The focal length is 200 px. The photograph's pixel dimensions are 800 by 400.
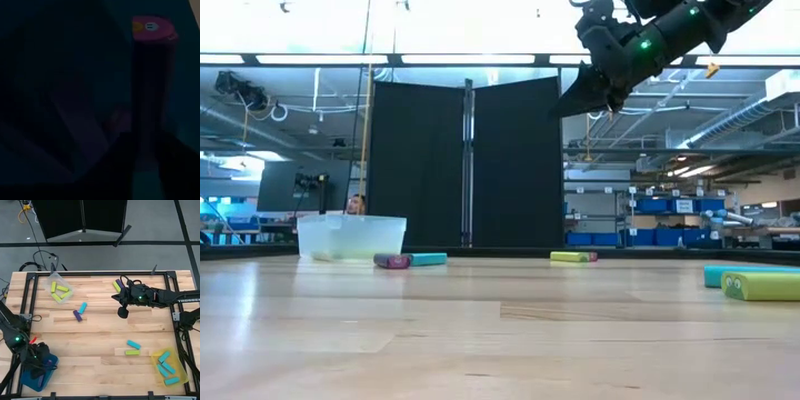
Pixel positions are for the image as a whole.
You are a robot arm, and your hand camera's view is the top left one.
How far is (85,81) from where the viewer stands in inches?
5.94

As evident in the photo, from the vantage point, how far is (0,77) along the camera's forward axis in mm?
132

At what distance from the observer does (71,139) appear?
160mm

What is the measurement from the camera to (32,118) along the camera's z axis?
14.6cm

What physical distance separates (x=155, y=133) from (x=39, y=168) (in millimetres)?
106

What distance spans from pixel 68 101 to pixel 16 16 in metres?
0.06

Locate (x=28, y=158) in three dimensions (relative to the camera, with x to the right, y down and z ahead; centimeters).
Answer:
(-5.1, 4.3, 15.4)

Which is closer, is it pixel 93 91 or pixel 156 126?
pixel 156 126

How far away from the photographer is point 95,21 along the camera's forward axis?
0.460ft

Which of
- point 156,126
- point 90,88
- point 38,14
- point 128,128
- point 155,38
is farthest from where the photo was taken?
point 128,128

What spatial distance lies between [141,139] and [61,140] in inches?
3.29

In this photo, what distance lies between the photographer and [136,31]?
0.226 feet

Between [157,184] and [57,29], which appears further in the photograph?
[157,184]

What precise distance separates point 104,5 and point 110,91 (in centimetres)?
6.1

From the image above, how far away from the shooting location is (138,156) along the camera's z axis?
3.73 inches

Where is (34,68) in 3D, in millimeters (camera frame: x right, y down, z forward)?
(-41, -20, 137)

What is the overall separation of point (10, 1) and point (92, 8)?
48 millimetres

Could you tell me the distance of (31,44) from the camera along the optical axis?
132 mm

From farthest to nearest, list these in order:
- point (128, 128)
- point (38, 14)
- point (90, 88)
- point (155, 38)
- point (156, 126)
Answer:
point (128, 128)
point (90, 88)
point (38, 14)
point (156, 126)
point (155, 38)

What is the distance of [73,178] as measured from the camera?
0.552ft

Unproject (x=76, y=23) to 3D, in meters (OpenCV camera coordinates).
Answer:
(-0.014, -0.050, 0.137)

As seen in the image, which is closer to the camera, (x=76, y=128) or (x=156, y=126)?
(x=156, y=126)

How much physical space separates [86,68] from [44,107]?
0.04m
